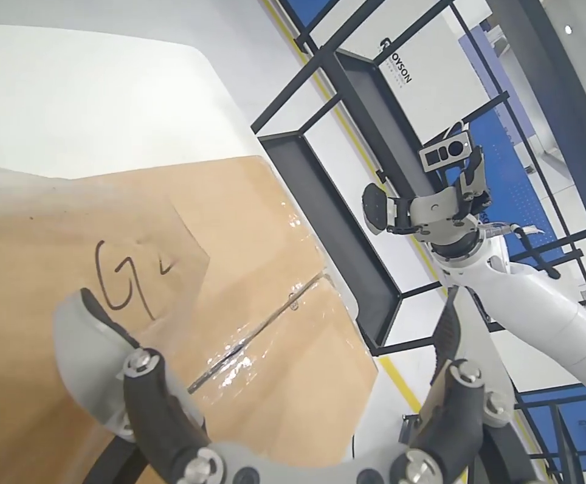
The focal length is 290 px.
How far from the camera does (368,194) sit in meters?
0.348

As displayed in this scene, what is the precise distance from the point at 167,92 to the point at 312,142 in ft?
6.019

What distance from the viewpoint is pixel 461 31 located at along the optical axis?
2.270m

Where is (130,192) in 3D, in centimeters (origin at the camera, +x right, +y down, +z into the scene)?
(-9.1, -2.8, 17.0)

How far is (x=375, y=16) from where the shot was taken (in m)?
2.473

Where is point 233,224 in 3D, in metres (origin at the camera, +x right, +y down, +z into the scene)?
(-0.043, -0.012, 0.215)

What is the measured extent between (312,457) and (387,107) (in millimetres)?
967

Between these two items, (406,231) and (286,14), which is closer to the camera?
(406,231)

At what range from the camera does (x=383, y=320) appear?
1.040 metres

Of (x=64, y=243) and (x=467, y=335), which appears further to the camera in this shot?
(x=64, y=243)

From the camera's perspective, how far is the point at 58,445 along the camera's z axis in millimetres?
100

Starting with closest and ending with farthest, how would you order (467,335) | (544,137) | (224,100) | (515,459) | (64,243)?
(515,459) < (467,335) < (64,243) < (224,100) < (544,137)

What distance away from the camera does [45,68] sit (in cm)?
33.6

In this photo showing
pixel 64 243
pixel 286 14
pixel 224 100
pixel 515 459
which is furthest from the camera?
pixel 286 14

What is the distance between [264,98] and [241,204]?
6.566ft

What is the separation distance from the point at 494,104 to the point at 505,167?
0.519 metres

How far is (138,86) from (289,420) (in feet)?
1.518

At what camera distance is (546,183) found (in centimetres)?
234.7

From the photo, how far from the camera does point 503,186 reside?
8.071 ft

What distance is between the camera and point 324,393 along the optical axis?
208 millimetres

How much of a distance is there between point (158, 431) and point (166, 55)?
1.903 feet

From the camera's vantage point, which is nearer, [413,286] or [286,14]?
[413,286]

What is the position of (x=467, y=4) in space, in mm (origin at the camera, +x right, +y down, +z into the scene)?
(1383, -1900, 2319)
